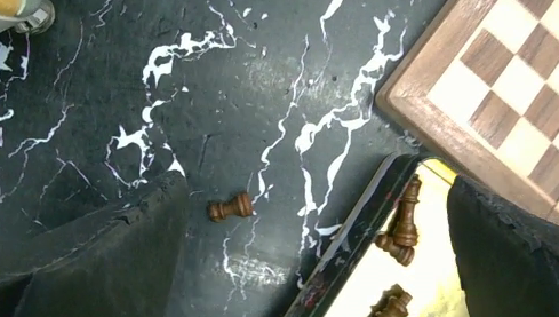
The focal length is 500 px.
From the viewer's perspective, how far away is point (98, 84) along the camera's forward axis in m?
0.316

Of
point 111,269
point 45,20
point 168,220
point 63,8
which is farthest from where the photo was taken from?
point 63,8

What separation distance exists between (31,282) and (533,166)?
0.327 m

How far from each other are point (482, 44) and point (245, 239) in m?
0.206

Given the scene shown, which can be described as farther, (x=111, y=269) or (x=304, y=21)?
(x=304, y=21)

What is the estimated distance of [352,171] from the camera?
0.338 m

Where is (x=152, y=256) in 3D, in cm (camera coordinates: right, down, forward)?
(-3.0, 2.3, 12.4)

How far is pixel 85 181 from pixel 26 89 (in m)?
0.066

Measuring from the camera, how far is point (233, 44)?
32.4cm

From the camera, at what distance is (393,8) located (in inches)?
13.20

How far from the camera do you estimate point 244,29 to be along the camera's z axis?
0.325 meters

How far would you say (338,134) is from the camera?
33.5 cm

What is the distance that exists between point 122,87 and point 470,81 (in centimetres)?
22.6

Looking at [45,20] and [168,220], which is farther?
[45,20]

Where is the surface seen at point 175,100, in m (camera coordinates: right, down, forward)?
(-0.066, -0.038, 0.322)

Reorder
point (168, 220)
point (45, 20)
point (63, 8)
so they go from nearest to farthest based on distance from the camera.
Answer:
point (168, 220)
point (45, 20)
point (63, 8)

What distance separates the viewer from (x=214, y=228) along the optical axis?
12.96 inches

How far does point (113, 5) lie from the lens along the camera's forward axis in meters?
0.315

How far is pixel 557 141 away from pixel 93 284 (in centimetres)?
32.7

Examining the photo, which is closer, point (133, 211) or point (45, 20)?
point (133, 211)

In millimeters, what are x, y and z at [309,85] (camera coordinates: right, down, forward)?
(21, -50, 331)

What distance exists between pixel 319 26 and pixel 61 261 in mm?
274

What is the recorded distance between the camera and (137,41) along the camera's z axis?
318 mm
